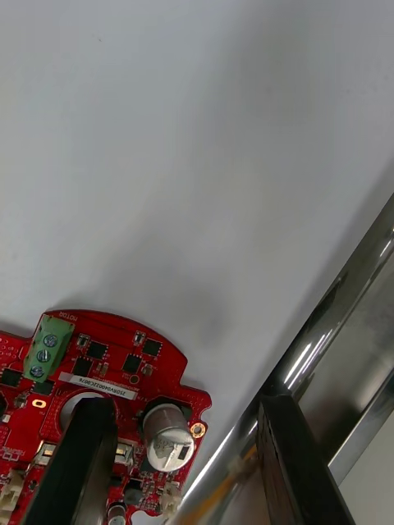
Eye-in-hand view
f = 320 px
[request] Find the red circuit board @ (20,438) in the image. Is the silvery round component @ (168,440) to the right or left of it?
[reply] right
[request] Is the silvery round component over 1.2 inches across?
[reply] no
